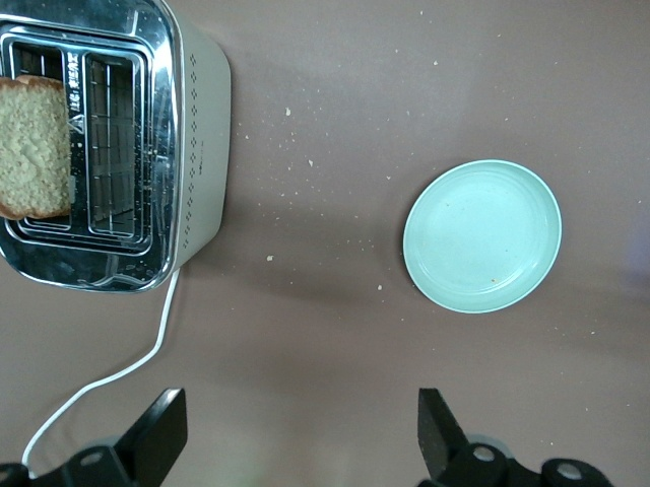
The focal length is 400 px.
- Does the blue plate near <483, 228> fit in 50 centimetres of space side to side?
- yes
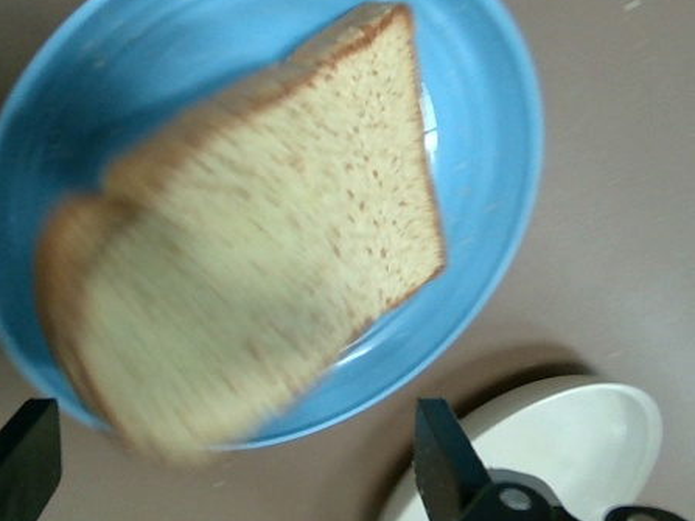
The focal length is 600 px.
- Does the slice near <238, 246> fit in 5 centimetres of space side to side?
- no
